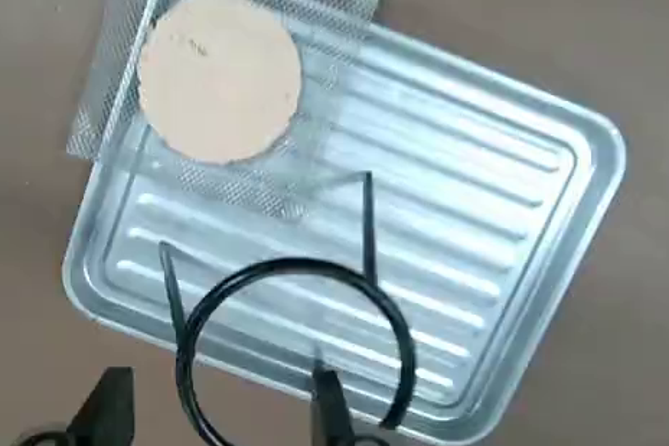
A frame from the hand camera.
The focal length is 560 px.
gripper pushed 200 millimetres where it points... still short of the ribbed silver tray at pixel (499, 175)? Answer yes or no.
Answer:
No.
How much should the claw move across and up or down to aim at the ribbed silver tray at pixel (499, 175)? Tell me briefly.
Answer:
Slide 137 millimetres right and 52 millimetres up.
